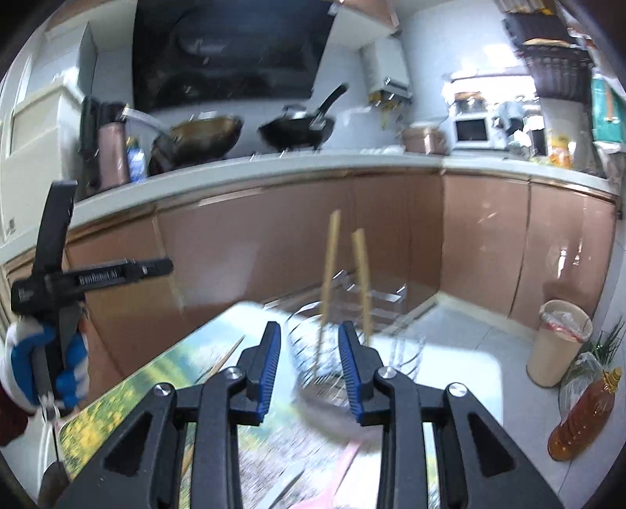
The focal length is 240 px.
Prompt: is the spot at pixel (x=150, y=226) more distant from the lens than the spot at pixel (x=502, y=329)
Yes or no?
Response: No

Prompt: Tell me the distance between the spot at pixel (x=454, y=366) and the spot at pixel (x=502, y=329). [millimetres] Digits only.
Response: 935

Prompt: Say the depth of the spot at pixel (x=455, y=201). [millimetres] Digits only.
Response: 961

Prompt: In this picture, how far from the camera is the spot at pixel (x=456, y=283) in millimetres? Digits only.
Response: 1084

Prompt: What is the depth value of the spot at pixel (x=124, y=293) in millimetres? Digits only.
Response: 430

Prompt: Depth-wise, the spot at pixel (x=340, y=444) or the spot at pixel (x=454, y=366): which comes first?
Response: spot at pixel (x=340, y=444)

